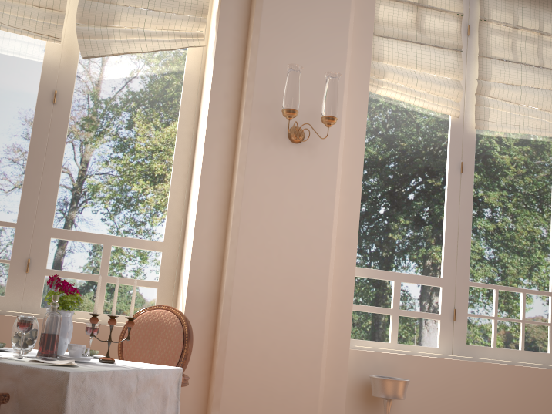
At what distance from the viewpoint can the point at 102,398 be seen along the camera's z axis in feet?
6.99

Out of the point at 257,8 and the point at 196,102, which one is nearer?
the point at 257,8

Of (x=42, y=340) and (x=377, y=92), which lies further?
(x=377, y=92)

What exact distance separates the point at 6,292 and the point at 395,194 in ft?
8.10

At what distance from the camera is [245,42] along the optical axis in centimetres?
400

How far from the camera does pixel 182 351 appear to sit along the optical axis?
10.8 feet

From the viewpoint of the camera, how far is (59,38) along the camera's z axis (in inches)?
153

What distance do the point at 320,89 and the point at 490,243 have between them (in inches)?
66.5

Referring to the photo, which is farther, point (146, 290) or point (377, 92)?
point (377, 92)

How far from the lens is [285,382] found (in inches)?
142

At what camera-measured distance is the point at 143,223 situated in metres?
4.04

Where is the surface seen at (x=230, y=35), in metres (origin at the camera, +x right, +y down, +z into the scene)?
(-0.27, -1.00, 3.98)

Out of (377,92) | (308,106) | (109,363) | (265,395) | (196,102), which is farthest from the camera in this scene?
(377,92)

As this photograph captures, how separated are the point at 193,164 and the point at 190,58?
68 cm

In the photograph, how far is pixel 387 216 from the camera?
14.7 ft

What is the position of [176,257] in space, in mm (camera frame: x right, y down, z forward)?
(-590, 303, 4051)

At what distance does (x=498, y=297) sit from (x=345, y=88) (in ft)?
5.97

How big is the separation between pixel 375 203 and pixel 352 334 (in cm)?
86

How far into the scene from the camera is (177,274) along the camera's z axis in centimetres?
404

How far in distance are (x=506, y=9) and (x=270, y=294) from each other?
9.29 ft

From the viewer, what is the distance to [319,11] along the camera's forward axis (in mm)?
3998

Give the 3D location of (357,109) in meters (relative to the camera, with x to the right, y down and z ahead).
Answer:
(0.49, -0.59, 4.14)

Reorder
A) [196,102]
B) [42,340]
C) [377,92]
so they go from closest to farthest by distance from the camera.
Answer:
1. [42,340]
2. [196,102]
3. [377,92]
